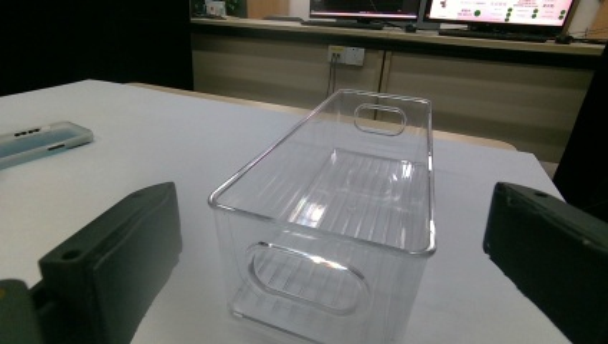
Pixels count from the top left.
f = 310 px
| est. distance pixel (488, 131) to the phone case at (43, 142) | 157cm |
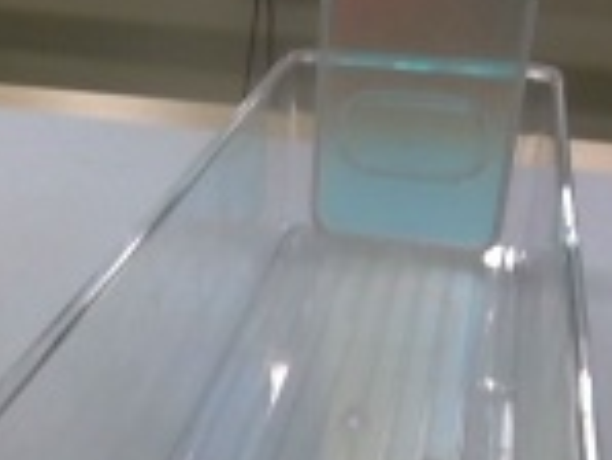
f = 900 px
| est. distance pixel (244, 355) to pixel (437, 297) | 8cm |
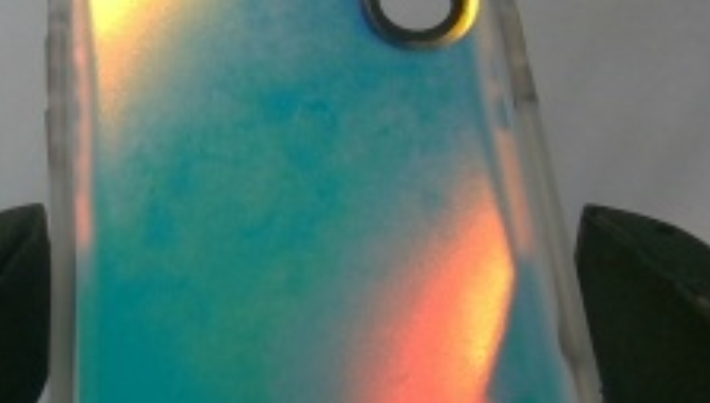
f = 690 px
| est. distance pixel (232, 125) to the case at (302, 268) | 2cm |
